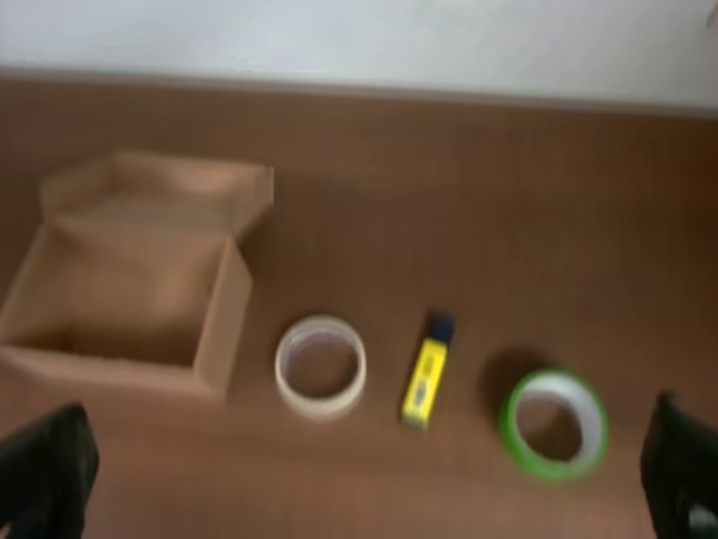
If sunlight bounced off a mirror at the white tape roll located at (x=324, y=408) and landed on the green tape roll located at (x=550, y=383), which way in the frame would the reflected light travel, left or right?

right

Asked to hand over the left-hand one of the two as seen in the picture, which would you give, the yellow highlighter located at (x=422, y=386) or the green tape roll located at (x=550, y=383)?

the yellow highlighter

